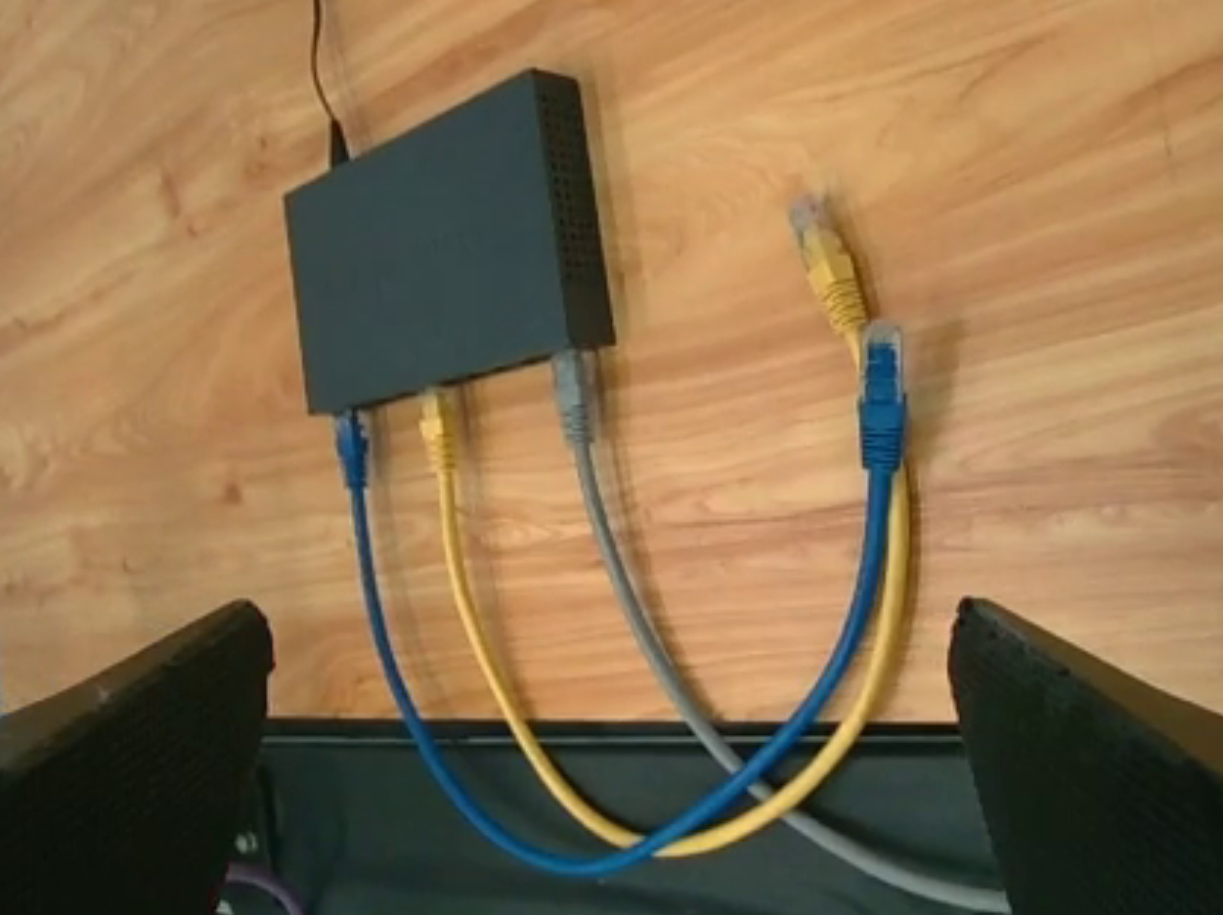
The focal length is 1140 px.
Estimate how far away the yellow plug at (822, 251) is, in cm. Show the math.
True size ≈ 4.7 cm
Edges: (799, 197), (858, 334)
Apparent size = √((858 - 799)² + (334 - 197)²) = 149 px
Depth = focal length · true size / apparent size = 1140 · 4.7 / 149 = 36.0 cm
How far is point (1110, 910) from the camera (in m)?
0.10
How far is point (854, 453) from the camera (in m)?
0.35
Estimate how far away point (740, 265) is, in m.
0.38
